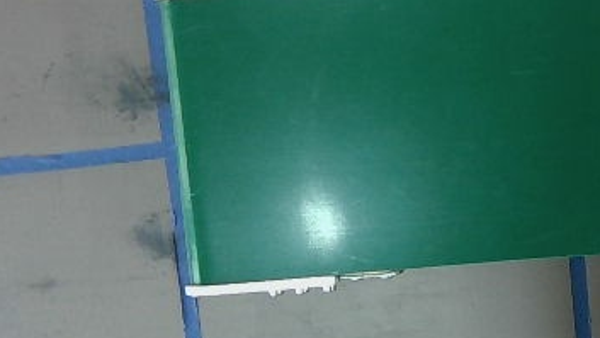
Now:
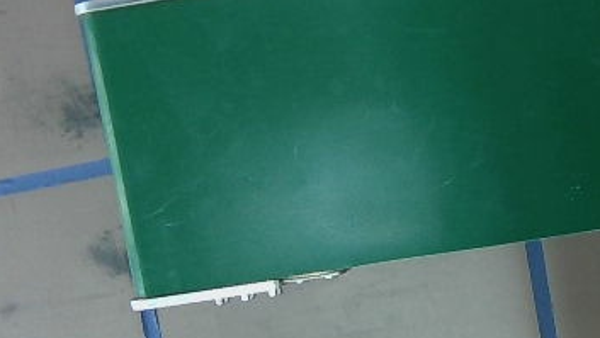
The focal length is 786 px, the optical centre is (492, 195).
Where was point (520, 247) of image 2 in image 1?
[563, 260]
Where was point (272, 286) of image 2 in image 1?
[328, 281]
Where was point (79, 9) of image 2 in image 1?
out of view
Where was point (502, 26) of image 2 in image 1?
[574, 44]
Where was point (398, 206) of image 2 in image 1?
[458, 212]
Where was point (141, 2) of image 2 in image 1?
out of view
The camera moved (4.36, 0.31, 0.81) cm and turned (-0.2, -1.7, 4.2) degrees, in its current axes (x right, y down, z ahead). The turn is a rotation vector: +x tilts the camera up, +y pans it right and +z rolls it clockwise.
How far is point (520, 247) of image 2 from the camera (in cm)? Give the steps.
Same point in image 1: (563, 260)
Lens distortion: small
With the camera's turn undone = (563, 260) rotated by (0.2, 1.7, -4.2) degrees = (591, 251)
Shift in x = 591 - 520 = 71 px
Pixels from centre = 591 - 492 = 99 px
Depth = (focal length * move right - pixels from centre * move ahead) / shift = (786 * 4.36 - 99 * 0.81) / 71 = (3426.96 - 80.19) / 71 = 3346.77 / 71 = 47.1 cm
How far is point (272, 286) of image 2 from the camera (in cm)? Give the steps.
Same point in image 1: (328, 281)
Lens distortion: small
With the camera's turn undone = (328, 281) rotated by (0.2, 1.7, -4.2) degrees = (359, 289)
Shift in x = 359 - 272 = 87 px
Pixels from centre = 359 - 492 = -133 px
Depth = (focal length * move right - pixels from centre * move ahead) / shift = (786 * 4.36 - (-133) * 0.81) / 87 = (3426.96 - (-107.73)) / 87 = 3534.69 / 87 = 40.6 cm
